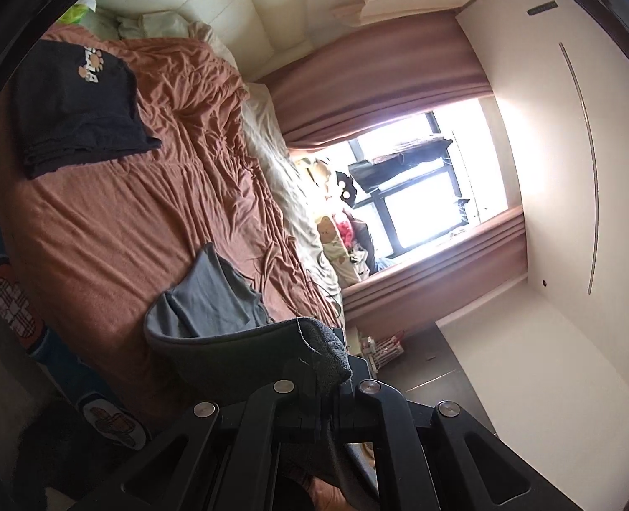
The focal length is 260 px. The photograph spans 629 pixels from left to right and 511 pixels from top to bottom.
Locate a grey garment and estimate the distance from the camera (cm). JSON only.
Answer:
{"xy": [214, 308], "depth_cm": 48.9}

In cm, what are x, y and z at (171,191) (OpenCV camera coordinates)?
(-32.7, -14.8, 51.2)

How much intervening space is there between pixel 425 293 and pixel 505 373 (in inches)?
40.88

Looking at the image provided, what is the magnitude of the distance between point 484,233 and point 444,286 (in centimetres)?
60.7

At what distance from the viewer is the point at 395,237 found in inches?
119.34

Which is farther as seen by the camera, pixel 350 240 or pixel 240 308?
pixel 350 240

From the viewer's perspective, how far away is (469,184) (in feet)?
8.080

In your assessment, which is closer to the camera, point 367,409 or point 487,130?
point 367,409

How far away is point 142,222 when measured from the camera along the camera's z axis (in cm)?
38.6

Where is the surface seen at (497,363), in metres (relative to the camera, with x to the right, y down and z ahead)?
(1.534, 0.890, 1.615)

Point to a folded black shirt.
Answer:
[76, 108]

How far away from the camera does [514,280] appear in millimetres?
2162

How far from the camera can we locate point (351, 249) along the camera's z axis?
225.3 cm

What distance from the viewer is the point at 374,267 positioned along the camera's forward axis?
2.436 meters

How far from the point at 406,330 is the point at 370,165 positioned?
1.581 m

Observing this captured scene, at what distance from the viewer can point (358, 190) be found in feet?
8.795

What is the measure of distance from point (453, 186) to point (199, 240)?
10.016 feet

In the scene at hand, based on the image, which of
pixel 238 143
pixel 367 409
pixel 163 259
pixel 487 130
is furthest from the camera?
pixel 487 130

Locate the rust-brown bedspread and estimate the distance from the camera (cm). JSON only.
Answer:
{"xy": [113, 212], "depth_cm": 31.9}

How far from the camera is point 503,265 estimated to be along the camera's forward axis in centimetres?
205.9
